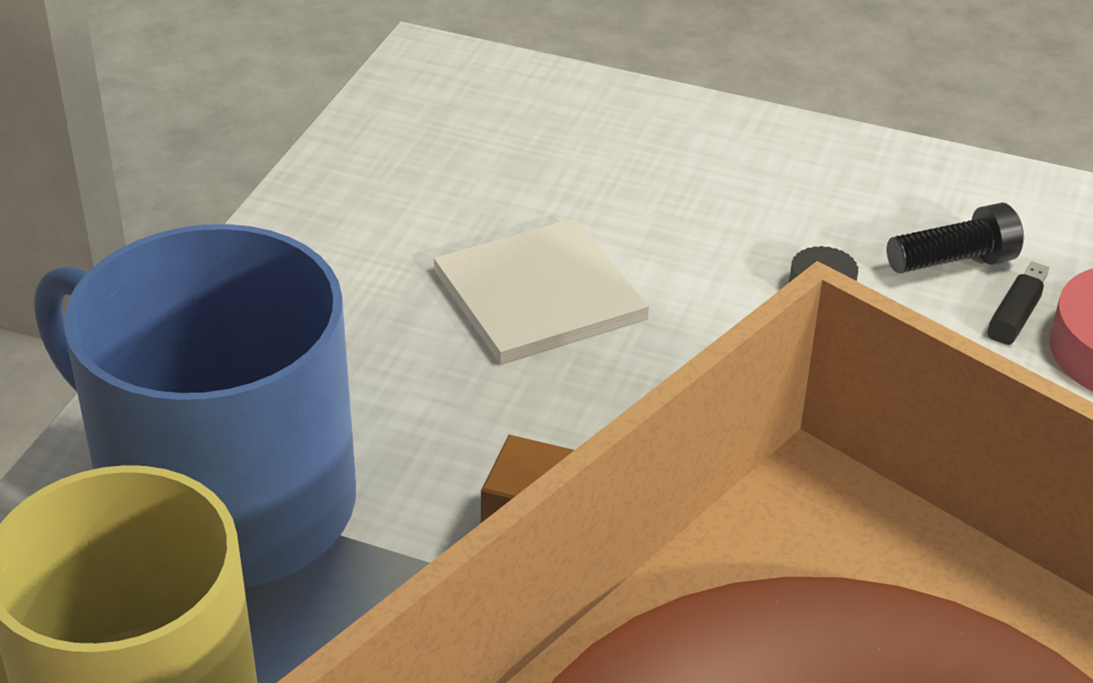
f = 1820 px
1. Please give distance of the mug located at 210,341 from the spot at pixel 563,309. Reply in plain English.
The estimated distance from the spot at pixel 563,309 to the mug located at 210,341 is 0.146 meters.
2. is the camera less than 0.5 meters away from the plug located at 1018,304
no
3. what is distance of the spot at pixel 903,620 to the camera
Reply in plain English.
The distance from the camera to the spot at pixel 903,620 is 0.597 meters.
4. How far is it from the plug located at 1018,304 over to the spot at pixel 207,182? Reply in plain English.
Measured in 3D, the distance from the plug located at 1018,304 to the spot at pixel 207,182 is 1.482 meters.
5. Is the spot at pixel 563,309 less than 2 meters away from where the picture was taken?
yes
6. Tell me the distance between the spot at pixel 118,297 and the tile located at 540,290. Reply in plain English.
The distance of the spot at pixel 118,297 from the tile located at 540,290 is about 0.184 meters.
7. camera to the tile located at 540,290 distance pls
Reply in plain English.
The distance from the camera to the tile located at 540,290 is 0.739 meters.
